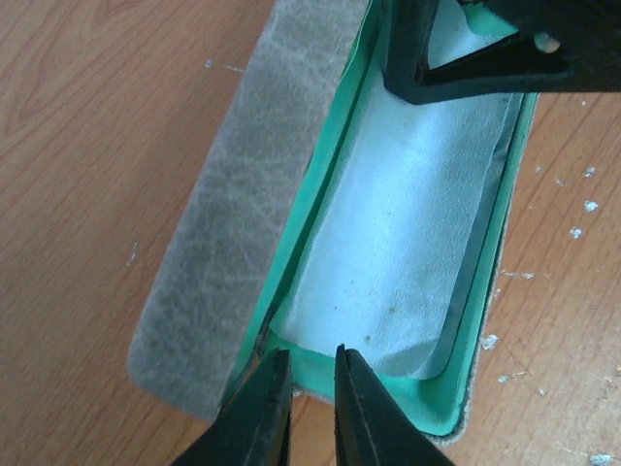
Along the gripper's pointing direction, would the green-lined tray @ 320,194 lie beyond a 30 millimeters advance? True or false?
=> true
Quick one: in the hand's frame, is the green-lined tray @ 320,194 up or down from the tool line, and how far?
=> up 26 millimeters
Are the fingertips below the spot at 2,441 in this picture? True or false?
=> false
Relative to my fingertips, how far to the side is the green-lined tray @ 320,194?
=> right 3 millimeters
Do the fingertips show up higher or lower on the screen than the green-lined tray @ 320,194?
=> lower
